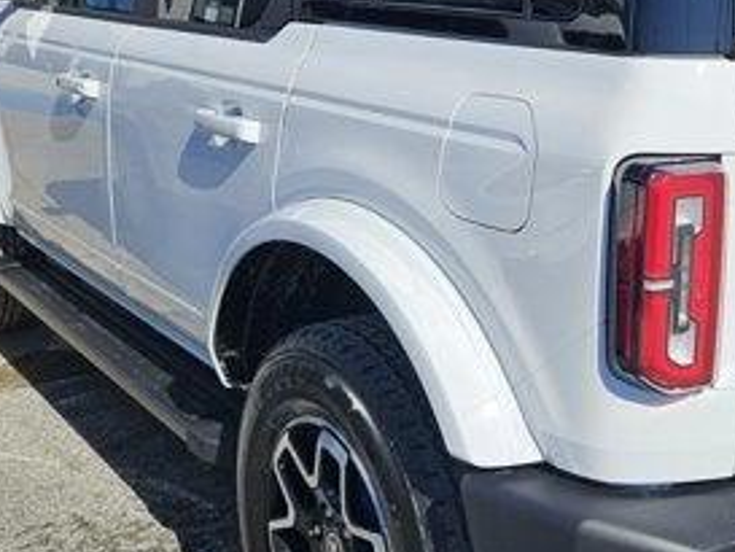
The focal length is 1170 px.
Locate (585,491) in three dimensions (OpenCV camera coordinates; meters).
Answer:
(0.36, 0.36, 1.95)

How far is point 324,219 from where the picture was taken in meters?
2.35

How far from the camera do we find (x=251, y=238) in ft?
8.52

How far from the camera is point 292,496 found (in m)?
2.59

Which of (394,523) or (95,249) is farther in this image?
(95,249)

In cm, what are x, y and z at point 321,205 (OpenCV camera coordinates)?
(-9, -14, 240)

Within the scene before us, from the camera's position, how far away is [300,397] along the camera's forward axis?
244cm

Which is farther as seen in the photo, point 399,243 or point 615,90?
point 399,243

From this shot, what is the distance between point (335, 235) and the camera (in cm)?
228

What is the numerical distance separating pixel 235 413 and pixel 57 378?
1949mm

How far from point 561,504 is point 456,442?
0.69ft

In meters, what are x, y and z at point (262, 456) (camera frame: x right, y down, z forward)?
(-0.22, 0.38, 2.62)

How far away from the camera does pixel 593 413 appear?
1.89m

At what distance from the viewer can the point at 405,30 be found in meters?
2.31

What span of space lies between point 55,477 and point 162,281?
1.02 meters

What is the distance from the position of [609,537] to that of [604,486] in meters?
0.11

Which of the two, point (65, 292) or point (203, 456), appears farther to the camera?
point (65, 292)

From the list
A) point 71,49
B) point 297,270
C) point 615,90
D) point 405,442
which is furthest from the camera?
point 71,49

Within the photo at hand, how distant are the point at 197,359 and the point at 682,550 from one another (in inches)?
71.3

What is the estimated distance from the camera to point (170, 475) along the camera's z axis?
3933mm

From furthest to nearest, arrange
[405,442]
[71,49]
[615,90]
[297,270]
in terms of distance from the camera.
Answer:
[71,49] > [297,270] > [405,442] > [615,90]

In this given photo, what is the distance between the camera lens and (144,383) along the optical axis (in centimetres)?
331

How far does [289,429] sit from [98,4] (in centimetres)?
178
